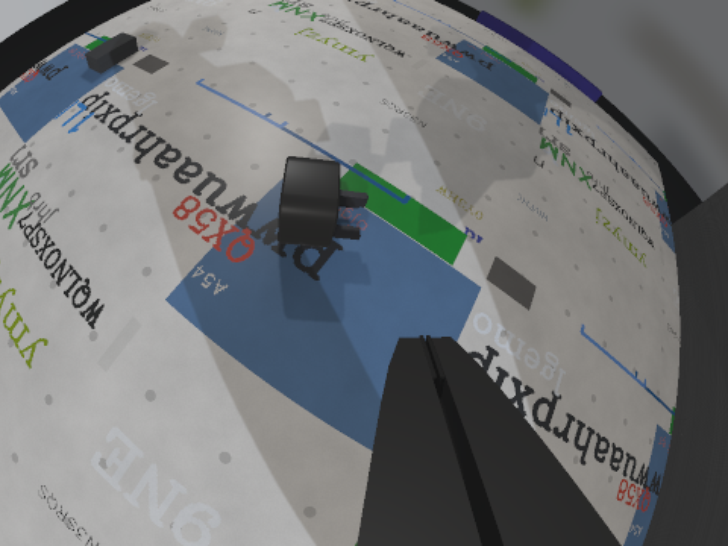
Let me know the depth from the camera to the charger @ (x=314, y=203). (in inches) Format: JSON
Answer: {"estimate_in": 6.2}
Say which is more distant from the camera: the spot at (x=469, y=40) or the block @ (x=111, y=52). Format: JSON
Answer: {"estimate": "spot at (x=469, y=40)"}
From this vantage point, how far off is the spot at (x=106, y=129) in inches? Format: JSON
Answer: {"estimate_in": 7.6}
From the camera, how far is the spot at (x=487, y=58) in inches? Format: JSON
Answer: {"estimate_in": 14.9}
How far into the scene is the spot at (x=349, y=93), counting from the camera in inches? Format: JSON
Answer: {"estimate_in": 10.3}
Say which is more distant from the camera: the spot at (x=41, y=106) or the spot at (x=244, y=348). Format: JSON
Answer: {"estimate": "spot at (x=41, y=106)"}
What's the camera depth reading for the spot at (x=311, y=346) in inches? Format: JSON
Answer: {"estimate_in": 6.6}
